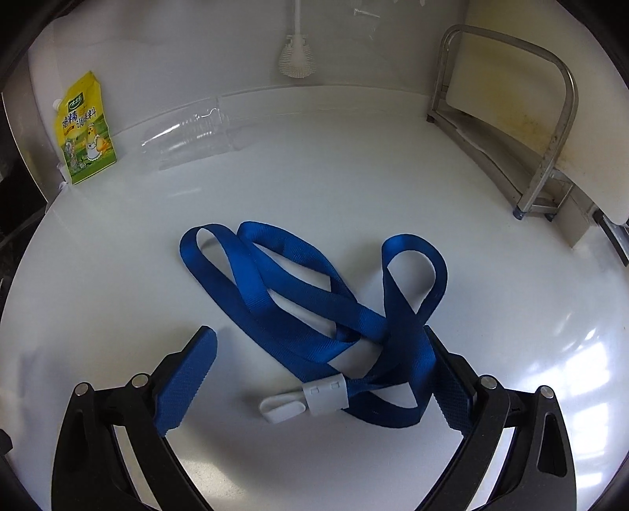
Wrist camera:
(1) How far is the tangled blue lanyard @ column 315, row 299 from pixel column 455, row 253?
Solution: Approx. 10.2 centimeters.
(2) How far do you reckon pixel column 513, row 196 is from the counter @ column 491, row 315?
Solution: Approx. 14.2 centimeters.
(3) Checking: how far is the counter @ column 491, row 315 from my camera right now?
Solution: Approx. 12.0 centimeters.
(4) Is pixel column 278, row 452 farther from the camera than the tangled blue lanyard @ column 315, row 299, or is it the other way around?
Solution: The tangled blue lanyard @ column 315, row 299.
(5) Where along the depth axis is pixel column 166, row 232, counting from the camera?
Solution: Approx. 16.0 centimeters.
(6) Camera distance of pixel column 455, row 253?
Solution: Approx. 14.6 centimeters.
